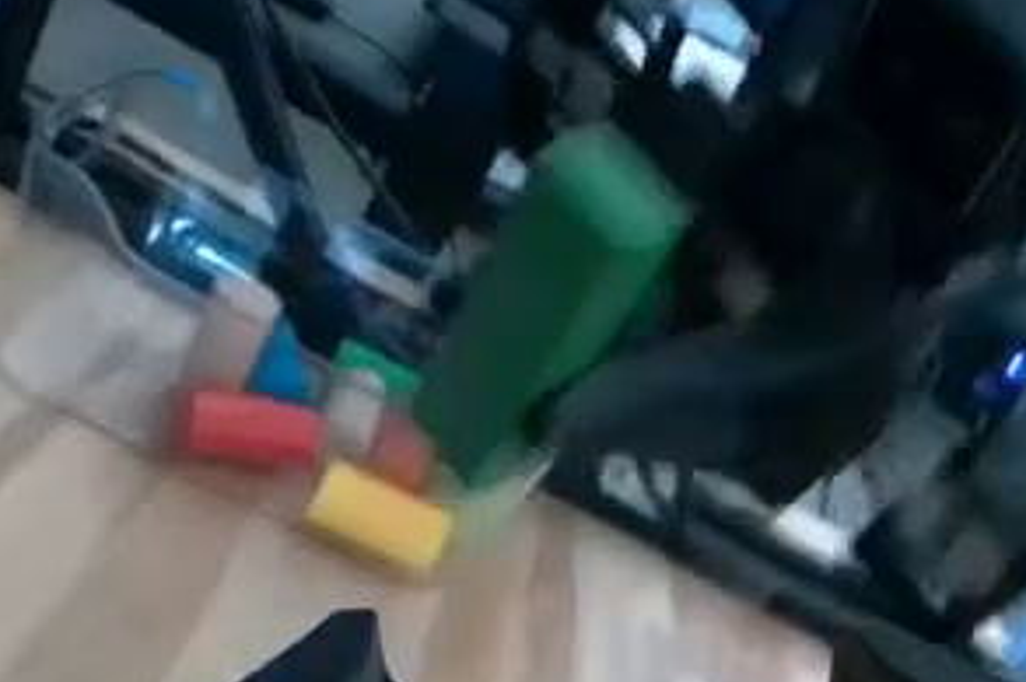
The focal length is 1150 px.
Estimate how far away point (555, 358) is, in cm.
20.0
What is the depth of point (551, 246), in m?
0.19
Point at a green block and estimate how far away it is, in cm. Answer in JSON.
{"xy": [562, 281], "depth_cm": 19.2}
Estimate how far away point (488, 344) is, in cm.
20.7
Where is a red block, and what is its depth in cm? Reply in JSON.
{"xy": [243, 428], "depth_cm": 50.1}
